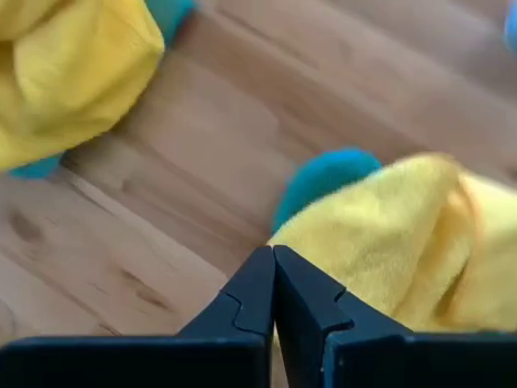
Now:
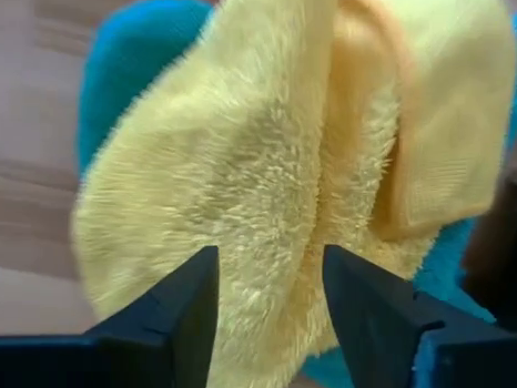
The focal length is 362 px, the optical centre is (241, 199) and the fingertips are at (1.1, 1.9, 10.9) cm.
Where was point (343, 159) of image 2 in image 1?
[430, 268]
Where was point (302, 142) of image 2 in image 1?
[411, 254]
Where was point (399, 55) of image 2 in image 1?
[477, 226]
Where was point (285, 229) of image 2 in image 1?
[388, 294]
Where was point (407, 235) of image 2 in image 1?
[455, 325]
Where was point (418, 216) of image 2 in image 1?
[465, 317]
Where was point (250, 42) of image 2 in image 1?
[401, 195]
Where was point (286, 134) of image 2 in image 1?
[405, 247]
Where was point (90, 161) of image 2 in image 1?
[281, 220]
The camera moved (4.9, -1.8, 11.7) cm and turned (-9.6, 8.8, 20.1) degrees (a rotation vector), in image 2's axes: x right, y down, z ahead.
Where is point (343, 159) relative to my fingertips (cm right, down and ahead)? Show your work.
Same point in image 1: (430, 268)
Lens distortion: small, but the point shifts too little to triangulate reliably
Depth by eye ≈ 12.5 cm
Right of the camera = (x − centre x) × depth / focal length = (343 − 241) × 12.5 / 362 = 3.5 cm
Down from the camera = (y − centre y) × depth / focal length = (159 − 199) × 12.5 / 362 = -1.4 cm
Offset = (right, down, depth) − fingertips = (3.5, -1.4, 12.5) − (1.1, 1.9, 10.9) = (2.4, -3.3, 1.6) cm
Between the fingers? no
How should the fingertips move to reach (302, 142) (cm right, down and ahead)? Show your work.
Same point in image 1: (411, 254)
Lens distortion: small
Corrected for the turn = (411, 254) rotated by (9.6, -8.8, -20.1) degrees = (346, 144)
Shift in x = 346 − 302 = 44 px
Pixels from centre = 346 − 241 = 105 px
Depth = (focal length × move right − pixels from centre × move ahead) / shift = (362 × 4.9 − 105 × 11.7) / 44 = (1773.8 − 1228.5) / 44 = 545.3 / 44 = 12.4 cm
Right of the camera = (x − centre x) × depth / focal length = (302 − 241) × 12.4 / 362 = 2.1 cm
Down from the camera = (y − centre y) × depth / focal length = (142 − 199) × 12.4 / 362 = -2.0 cm
Offset = (right, down, depth) − fingertips = (2.1, -2.0, 12.4) − (1.1, 1.9, 10.9) = (1.0, -3.9, 1.5) cm
Between the fingers? no
